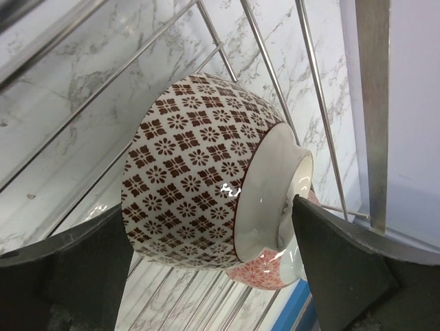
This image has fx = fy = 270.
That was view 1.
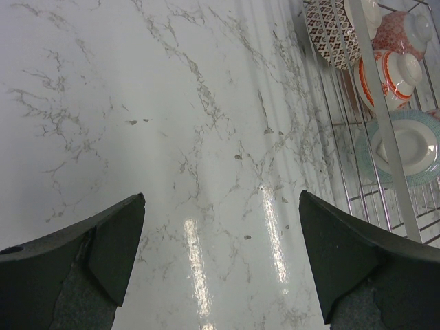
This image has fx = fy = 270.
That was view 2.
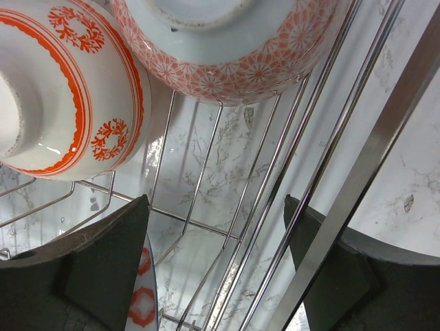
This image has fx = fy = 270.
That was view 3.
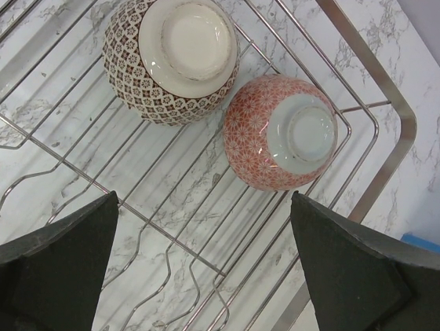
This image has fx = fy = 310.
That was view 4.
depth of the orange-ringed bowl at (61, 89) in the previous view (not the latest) 122 millimeters
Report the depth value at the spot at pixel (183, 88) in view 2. 304 millimeters
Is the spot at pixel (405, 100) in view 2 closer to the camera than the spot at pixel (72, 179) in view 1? No
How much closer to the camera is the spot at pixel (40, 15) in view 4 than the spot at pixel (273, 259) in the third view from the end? 81 millimeters
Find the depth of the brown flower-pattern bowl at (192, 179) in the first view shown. 99 millimeters
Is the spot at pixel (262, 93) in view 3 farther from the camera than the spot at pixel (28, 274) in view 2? Yes
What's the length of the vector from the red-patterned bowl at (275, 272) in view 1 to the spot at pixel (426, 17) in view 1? 288 millimeters
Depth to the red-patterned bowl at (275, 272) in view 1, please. 218 millimeters
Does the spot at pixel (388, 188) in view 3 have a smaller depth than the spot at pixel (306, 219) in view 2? No
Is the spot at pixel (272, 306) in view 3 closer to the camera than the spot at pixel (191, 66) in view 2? Yes
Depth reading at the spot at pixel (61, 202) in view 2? 228 millimeters
